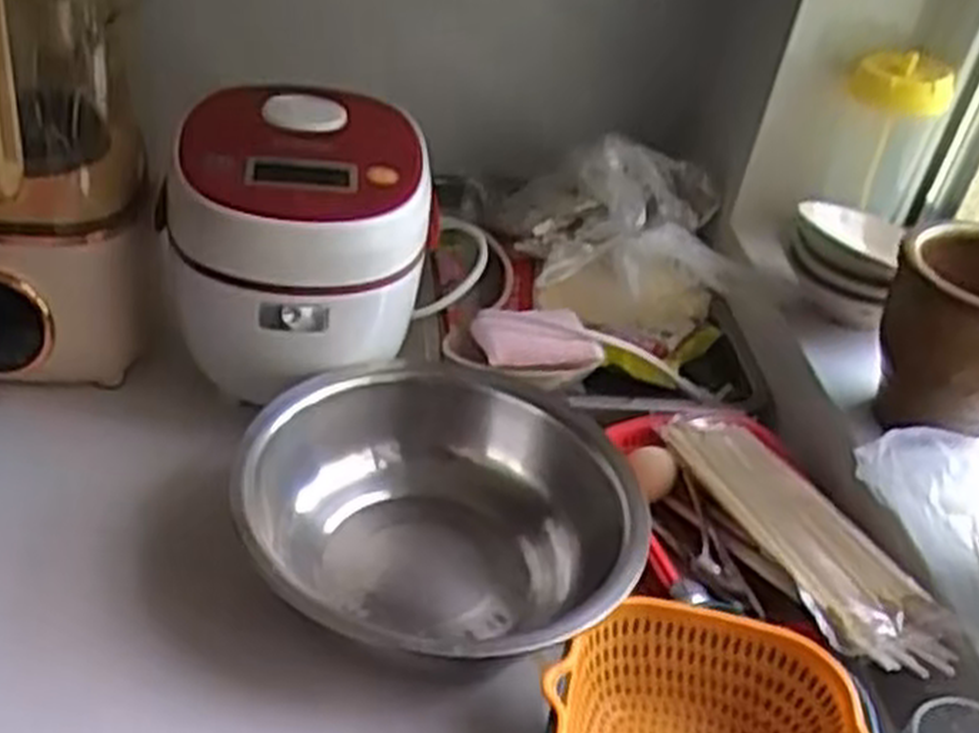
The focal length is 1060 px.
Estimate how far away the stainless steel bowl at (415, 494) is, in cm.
76.8
